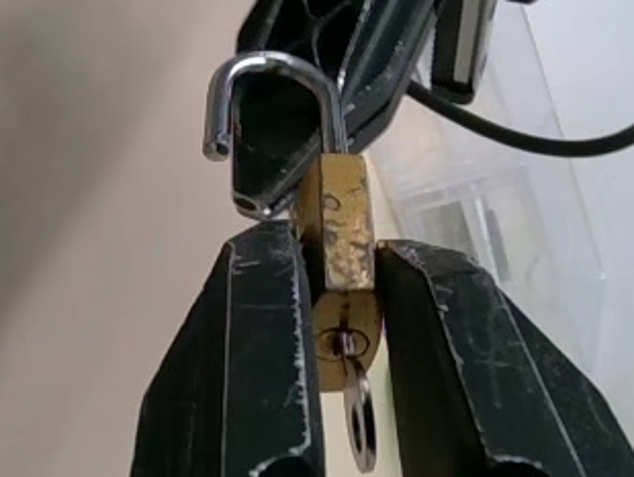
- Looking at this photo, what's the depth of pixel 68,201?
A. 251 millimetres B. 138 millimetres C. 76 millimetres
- A
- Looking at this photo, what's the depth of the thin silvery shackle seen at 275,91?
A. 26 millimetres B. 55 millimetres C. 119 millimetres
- C
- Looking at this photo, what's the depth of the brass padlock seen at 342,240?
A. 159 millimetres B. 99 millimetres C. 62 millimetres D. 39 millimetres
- B
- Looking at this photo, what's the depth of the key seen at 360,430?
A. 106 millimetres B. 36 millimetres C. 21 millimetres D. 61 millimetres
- A
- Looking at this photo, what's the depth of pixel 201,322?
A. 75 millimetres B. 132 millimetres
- A
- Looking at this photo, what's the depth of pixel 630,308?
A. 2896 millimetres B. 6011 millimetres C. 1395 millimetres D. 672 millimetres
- D
